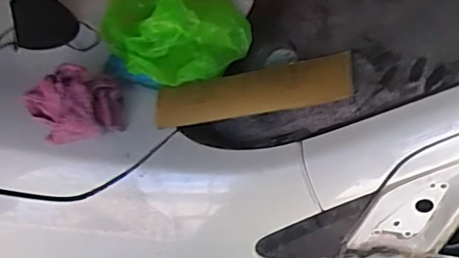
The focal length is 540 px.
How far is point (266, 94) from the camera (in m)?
0.747
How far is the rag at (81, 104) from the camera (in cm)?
77.1
